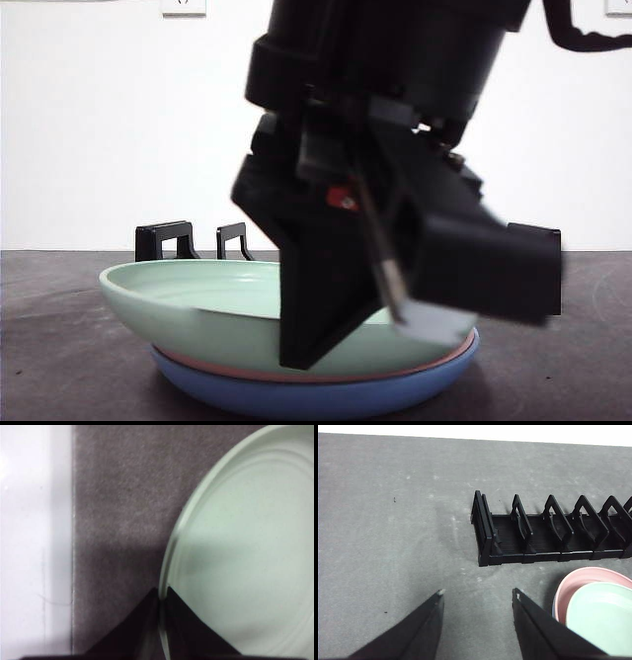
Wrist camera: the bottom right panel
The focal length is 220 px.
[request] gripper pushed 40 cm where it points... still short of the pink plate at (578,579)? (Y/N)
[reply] N.
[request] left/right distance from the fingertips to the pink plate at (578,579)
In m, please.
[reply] 0.173 m right, more or less.
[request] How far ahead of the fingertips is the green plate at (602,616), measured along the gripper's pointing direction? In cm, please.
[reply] About 20.1 cm along the axis.
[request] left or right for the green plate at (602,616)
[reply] From what I can see, right.
